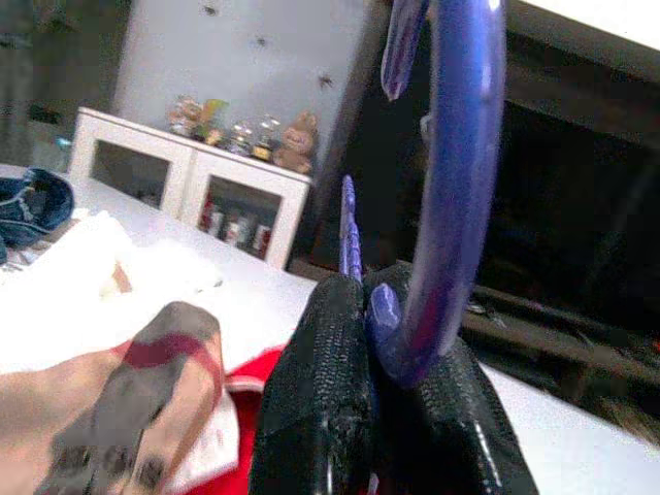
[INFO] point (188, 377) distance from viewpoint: 21.2 centimetres
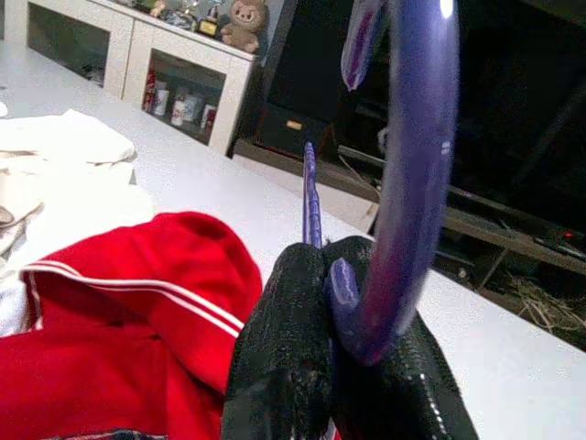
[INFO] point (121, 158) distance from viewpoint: 53.0 centimetres
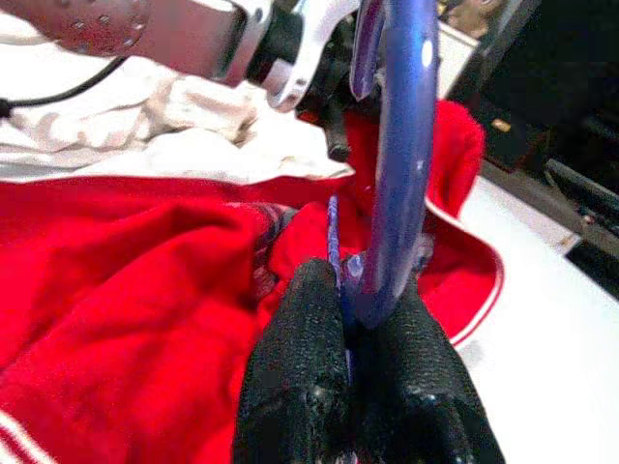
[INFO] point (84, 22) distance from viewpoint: 17.7 centimetres
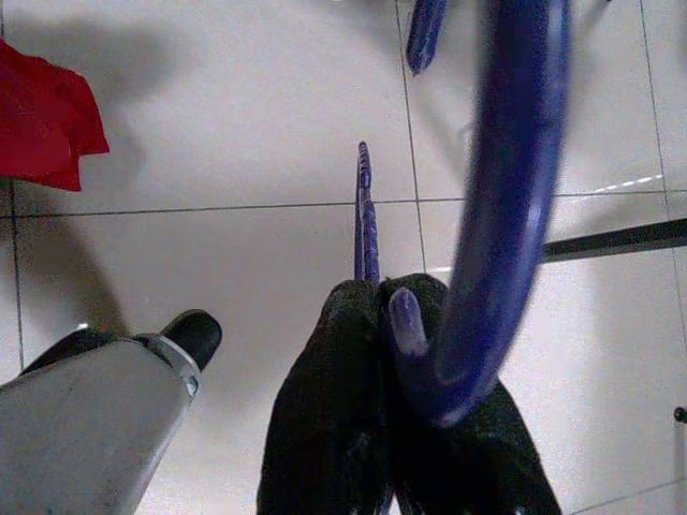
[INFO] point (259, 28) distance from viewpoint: 64.7 centimetres
